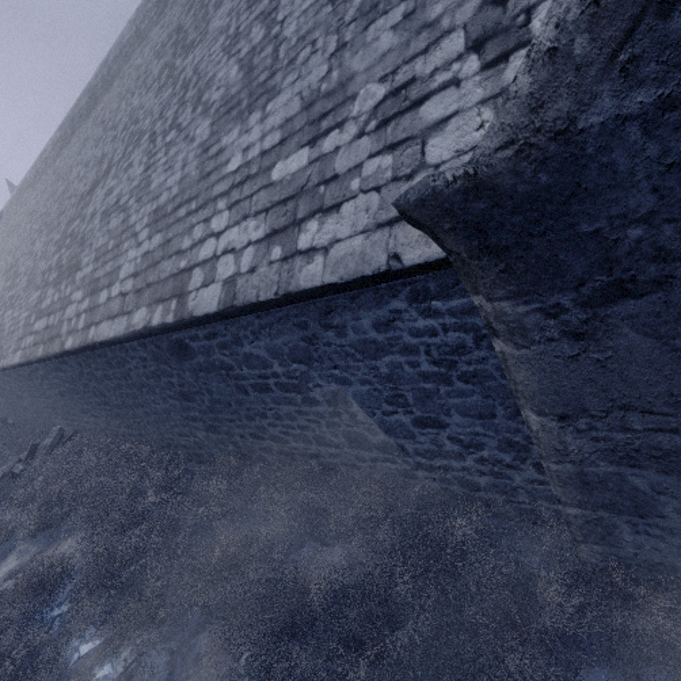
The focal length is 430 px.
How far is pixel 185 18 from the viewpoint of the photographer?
7841mm

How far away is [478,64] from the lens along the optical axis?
2746 mm

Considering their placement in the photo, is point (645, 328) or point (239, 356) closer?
point (645, 328)

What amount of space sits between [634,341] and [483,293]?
29.3 inches

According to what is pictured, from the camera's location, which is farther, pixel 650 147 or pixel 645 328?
pixel 645 328

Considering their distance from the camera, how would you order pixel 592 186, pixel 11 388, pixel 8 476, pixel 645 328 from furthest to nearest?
1. pixel 11 388
2. pixel 8 476
3. pixel 645 328
4. pixel 592 186

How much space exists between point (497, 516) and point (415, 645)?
1.23 meters

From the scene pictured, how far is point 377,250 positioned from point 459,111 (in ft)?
3.42

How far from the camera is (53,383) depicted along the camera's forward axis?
35.0 ft

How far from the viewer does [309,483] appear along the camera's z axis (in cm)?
559

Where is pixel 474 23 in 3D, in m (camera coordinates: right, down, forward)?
(0.91, -2.16, 2.83)

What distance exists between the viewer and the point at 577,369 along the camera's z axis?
2.38 m

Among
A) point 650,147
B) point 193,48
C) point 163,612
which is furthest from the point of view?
point 193,48

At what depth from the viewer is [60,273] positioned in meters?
9.67

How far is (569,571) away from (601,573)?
0.80 feet

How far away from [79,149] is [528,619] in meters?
15.5

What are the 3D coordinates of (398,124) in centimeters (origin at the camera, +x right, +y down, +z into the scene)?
(43, -162, 315)

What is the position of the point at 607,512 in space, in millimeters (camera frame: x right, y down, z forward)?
(1721, 1097, 2890)

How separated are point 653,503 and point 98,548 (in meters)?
7.11

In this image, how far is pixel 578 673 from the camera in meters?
3.04

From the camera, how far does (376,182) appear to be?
319cm

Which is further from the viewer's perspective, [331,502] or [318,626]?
[331,502]

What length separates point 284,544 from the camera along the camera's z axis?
524cm
